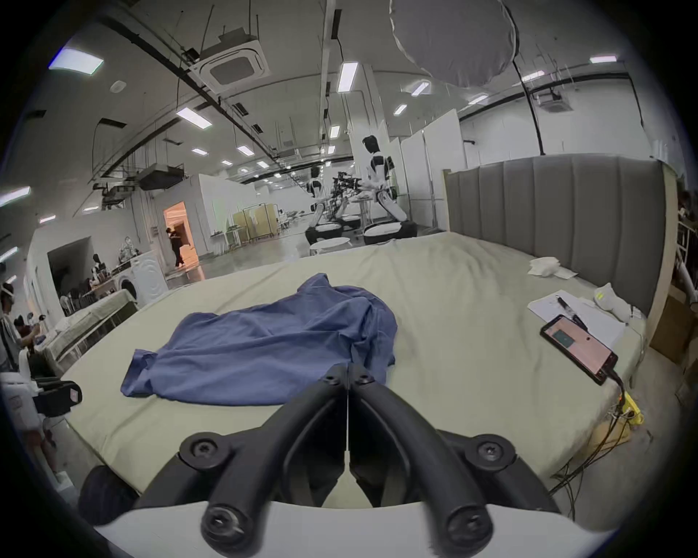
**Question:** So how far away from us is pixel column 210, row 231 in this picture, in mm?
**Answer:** Approx. 5970mm

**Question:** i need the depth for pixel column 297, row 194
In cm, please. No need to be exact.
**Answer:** Approx. 732cm

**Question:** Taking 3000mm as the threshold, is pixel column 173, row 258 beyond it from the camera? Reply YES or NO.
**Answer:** YES

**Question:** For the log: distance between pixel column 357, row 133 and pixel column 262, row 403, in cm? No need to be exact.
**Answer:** Approx. 656cm

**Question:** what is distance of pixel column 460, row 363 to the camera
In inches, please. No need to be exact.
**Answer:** Approx. 11in

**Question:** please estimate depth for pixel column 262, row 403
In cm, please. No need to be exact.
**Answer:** Approx. 25cm

